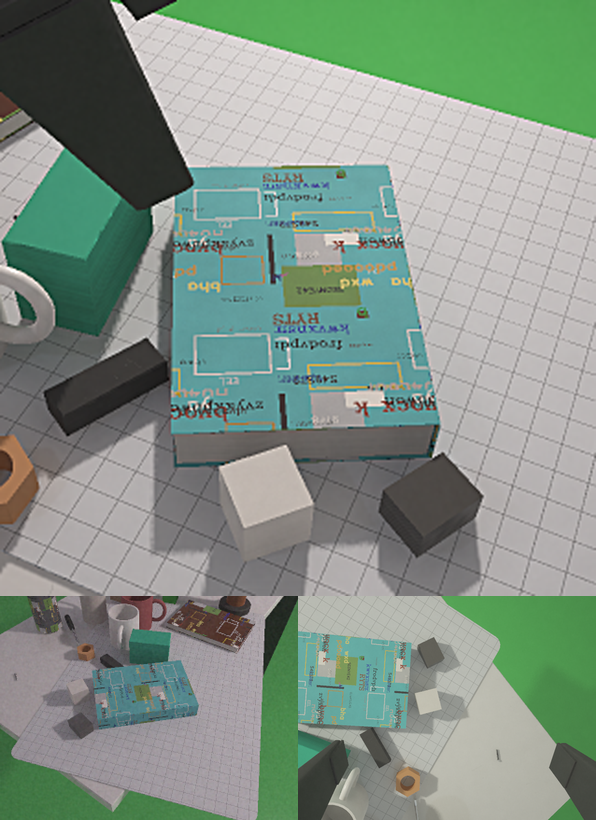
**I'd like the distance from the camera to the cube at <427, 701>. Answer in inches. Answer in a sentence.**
The range from the camera to the cube at <427, 701> is 12.8 inches.

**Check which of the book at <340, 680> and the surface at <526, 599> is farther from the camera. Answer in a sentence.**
Checking the book at <340, 680> against the surface at <526, 599>, the farther from the camera turns out to be the surface at <526, 599>.

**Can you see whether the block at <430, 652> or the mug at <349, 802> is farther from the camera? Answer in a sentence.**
Of the block at <430, 652> and the mug at <349, 802>, the one with the larger depth is the block.

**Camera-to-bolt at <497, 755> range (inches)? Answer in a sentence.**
From the look of it, the bolt at <497, 755> is 15.2 inches from the camera.

